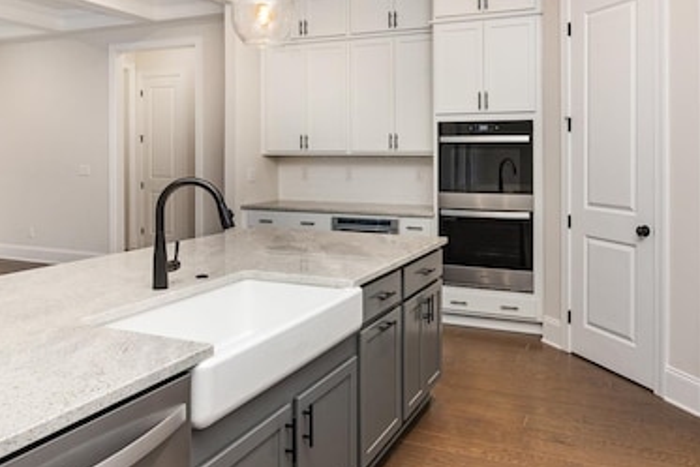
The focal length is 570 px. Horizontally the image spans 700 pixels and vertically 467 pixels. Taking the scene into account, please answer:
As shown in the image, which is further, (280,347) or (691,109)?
(691,109)

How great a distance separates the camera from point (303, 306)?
80.9 inches

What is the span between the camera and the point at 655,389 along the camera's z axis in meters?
3.05

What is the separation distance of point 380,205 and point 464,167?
1.09m

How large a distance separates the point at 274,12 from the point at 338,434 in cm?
176

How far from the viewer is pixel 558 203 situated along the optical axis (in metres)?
3.85

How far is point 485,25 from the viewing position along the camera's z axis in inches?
163

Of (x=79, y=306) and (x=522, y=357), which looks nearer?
(x=79, y=306)

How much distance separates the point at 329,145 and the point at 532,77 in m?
1.93

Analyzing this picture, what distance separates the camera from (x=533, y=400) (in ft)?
10.0

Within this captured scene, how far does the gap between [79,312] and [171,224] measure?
5532 mm

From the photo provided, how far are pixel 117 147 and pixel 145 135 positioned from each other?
450 mm

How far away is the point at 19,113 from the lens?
7391mm

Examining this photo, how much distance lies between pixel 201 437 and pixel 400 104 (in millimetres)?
3885

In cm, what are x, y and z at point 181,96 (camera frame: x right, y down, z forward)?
(-193, -160, 683)

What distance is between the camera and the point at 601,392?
3123mm

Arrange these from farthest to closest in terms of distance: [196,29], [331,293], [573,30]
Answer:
[196,29] → [573,30] → [331,293]

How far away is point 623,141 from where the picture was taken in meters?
3.22

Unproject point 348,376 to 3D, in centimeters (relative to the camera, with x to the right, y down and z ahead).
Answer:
(0, 49, 199)

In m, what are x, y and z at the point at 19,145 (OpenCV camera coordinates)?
(-4.02, -1.10, 7.44)

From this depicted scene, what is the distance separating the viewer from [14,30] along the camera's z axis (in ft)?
22.8

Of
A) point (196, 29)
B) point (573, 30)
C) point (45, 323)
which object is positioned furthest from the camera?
point (196, 29)

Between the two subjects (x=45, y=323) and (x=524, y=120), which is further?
(x=524, y=120)
